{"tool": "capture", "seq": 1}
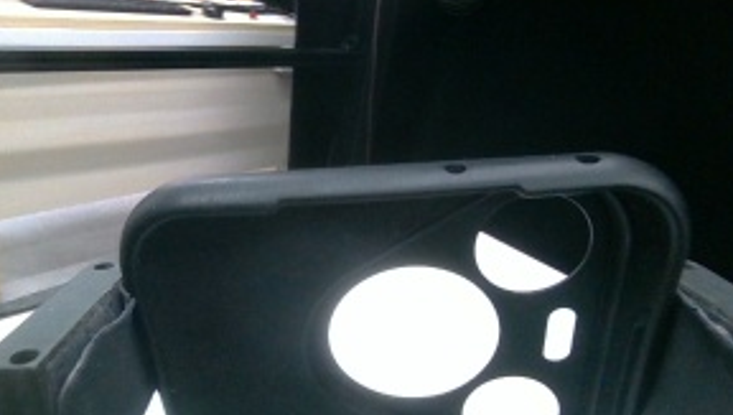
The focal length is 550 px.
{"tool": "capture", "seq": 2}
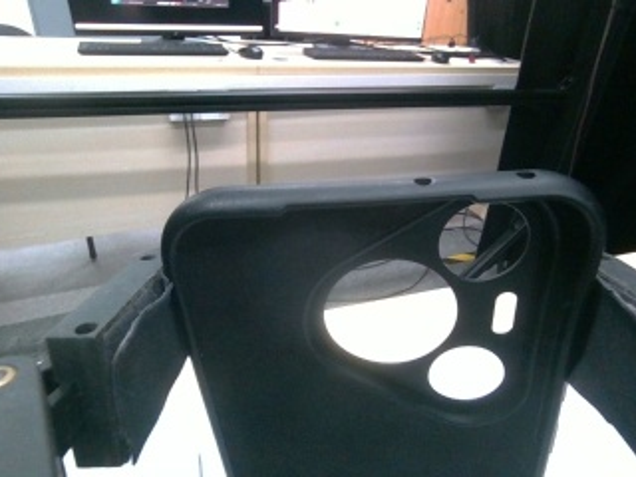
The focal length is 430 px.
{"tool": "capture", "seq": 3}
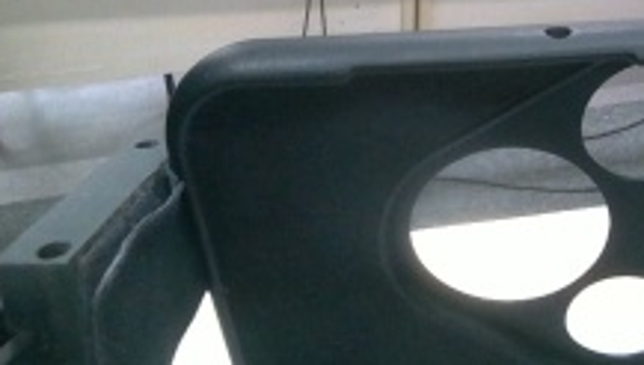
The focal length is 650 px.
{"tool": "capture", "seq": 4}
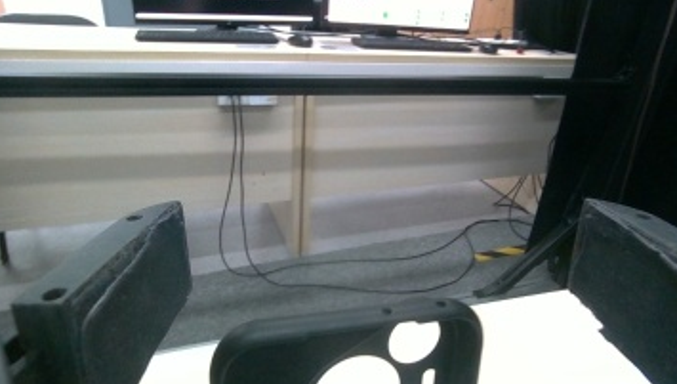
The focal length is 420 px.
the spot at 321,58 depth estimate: 1.25 metres
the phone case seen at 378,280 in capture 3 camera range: 0.09 metres
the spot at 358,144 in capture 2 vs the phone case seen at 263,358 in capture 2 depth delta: 1.49 metres
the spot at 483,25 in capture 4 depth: 2.01 metres
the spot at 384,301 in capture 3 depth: 0.09 metres
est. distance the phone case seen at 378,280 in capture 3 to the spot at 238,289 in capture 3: 0.02 metres
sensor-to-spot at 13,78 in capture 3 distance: 1.32 metres
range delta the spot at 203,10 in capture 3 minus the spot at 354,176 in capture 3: 1.21 metres
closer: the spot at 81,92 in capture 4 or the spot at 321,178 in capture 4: the spot at 81,92 in capture 4
